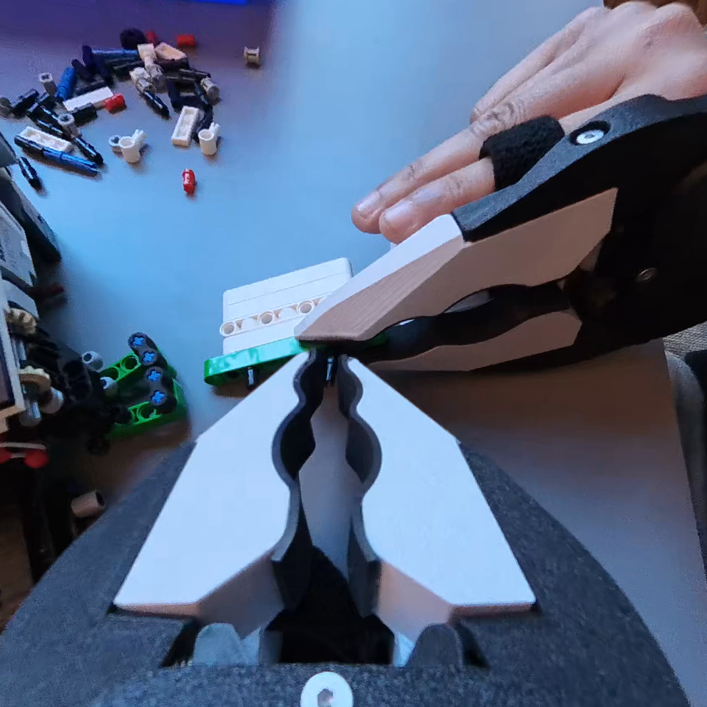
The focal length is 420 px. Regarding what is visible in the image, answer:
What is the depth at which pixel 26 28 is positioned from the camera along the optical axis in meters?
0.253

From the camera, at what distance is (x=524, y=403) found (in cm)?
17.6

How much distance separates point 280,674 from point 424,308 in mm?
111

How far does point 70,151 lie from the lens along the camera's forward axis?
0.215 metres

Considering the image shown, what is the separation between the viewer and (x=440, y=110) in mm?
256

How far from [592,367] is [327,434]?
118 mm

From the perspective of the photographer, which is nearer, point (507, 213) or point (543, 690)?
point (543, 690)

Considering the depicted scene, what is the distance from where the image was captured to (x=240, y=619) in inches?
2.44

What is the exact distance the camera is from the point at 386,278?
136 millimetres

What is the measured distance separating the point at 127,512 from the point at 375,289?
95 millimetres

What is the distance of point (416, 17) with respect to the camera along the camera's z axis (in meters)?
0.295

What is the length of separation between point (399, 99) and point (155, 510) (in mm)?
255

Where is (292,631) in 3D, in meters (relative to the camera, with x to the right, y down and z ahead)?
(-0.020, 0.091, 0.126)

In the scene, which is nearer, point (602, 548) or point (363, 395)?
point (363, 395)

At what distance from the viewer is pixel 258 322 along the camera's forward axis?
0.167m

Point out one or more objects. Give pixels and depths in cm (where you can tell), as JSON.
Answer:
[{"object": "grey table", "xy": [539, 448], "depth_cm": 16.8}, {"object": "green beam", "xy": [248, 361], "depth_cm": 15.7}, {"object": "small black pin", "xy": [329, 372]}]

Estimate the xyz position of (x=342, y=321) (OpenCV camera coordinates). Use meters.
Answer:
(-0.004, -0.010, 0.145)
